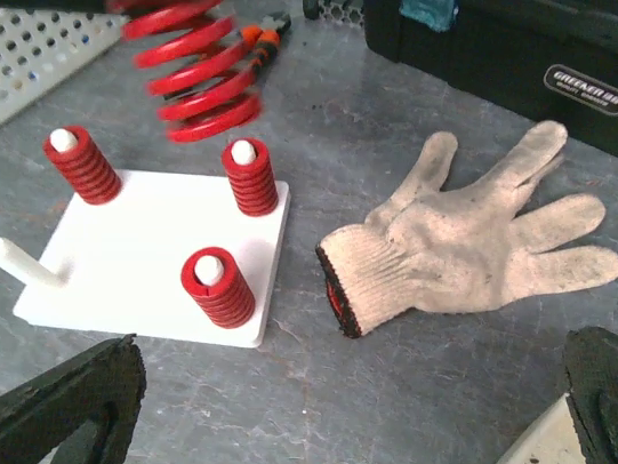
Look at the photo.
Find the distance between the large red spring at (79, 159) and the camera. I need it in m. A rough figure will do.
0.29
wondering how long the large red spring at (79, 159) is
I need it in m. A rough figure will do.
0.06
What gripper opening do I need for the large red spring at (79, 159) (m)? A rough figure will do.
0.03
